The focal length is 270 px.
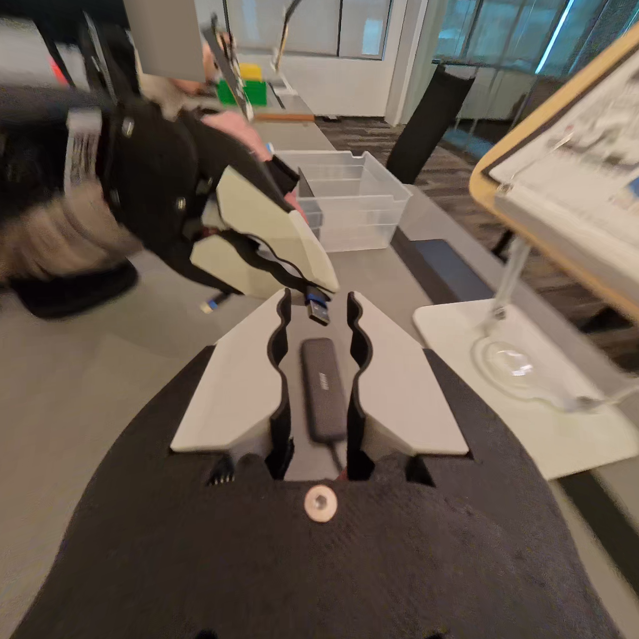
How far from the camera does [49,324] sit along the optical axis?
0.32m

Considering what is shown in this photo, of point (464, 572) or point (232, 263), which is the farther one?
point (232, 263)

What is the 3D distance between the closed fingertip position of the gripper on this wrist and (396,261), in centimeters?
35.4

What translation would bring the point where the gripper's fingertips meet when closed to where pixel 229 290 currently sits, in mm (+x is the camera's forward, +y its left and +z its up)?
(25, 60, 4)

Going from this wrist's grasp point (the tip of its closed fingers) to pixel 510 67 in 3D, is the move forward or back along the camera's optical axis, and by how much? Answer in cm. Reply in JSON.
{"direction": "forward", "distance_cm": 375.9}

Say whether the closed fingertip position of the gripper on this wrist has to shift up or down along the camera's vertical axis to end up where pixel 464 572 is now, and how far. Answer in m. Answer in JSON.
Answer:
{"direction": "down", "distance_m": 0.054}

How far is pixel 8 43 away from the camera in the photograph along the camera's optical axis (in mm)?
3075

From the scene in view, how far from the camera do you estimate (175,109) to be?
135.4 centimetres

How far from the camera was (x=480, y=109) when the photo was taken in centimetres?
432.5

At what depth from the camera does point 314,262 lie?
0.529ft

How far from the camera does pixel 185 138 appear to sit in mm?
138

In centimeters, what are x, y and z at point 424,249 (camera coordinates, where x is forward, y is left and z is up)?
(50.3, -19.6, 13.1)

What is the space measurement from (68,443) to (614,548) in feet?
1.54

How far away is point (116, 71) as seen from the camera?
4.459 ft

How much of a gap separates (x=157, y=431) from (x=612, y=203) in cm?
31.5

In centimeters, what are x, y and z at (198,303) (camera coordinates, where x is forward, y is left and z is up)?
(36.7, 16.6, 2.2)

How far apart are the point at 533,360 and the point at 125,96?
0.44m

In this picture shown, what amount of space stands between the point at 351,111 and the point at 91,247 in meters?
5.53

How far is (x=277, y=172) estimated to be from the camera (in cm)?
17.1

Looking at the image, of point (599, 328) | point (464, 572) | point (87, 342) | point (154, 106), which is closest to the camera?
point (464, 572)

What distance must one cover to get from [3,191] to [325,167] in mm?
544

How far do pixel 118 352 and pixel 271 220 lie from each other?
0.27 m

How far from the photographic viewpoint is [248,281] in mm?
172

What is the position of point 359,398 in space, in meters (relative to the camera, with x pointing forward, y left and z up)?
(0.075, -0.011, -0.022)

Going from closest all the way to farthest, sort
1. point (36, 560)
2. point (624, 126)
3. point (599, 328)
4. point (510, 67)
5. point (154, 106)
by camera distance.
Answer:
point (154, 106), point (36, 560), point (624, 126), point (599, 328), point (510, 67)

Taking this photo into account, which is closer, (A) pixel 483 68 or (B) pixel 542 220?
(B) pixel 542 220
